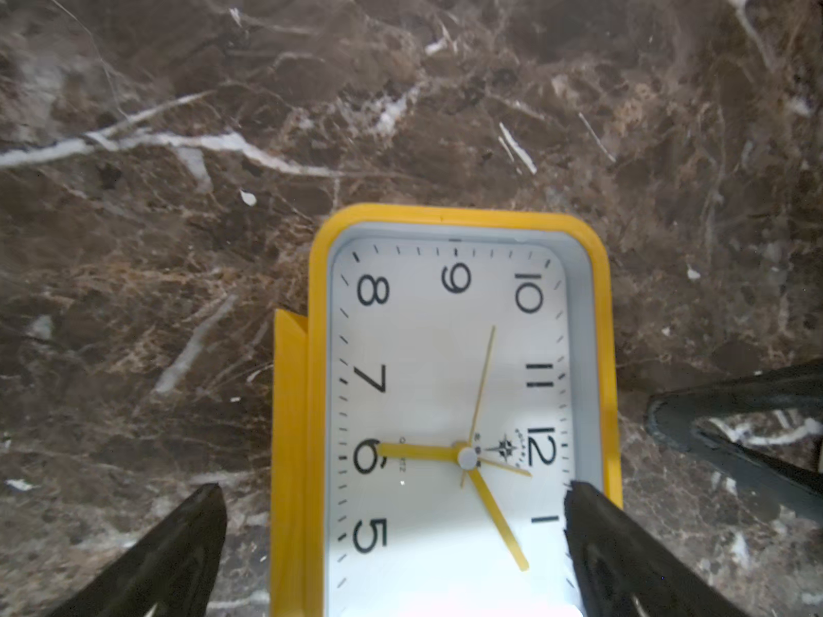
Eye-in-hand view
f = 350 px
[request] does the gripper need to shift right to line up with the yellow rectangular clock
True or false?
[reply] True
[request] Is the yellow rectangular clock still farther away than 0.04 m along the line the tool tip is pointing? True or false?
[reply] False
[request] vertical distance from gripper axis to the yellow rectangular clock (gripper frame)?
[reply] Up by 0.005 m
